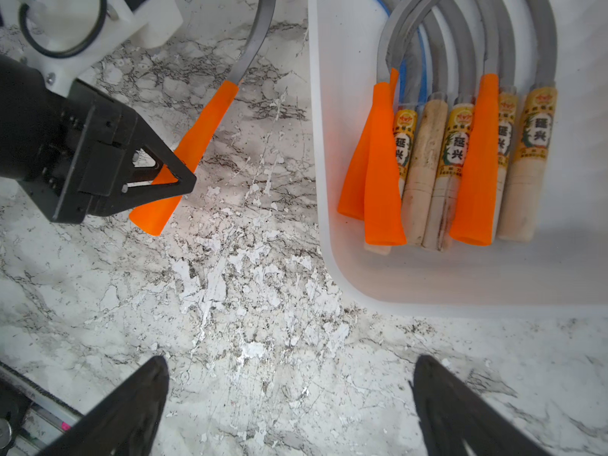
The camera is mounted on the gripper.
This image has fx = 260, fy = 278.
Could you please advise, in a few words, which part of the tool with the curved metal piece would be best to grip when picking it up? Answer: Its handle, not the metal
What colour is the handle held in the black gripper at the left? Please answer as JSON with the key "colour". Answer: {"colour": "orange"}
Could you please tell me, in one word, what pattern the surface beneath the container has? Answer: Marble
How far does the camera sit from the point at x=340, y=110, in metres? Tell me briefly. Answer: Close to 0.275 meters.
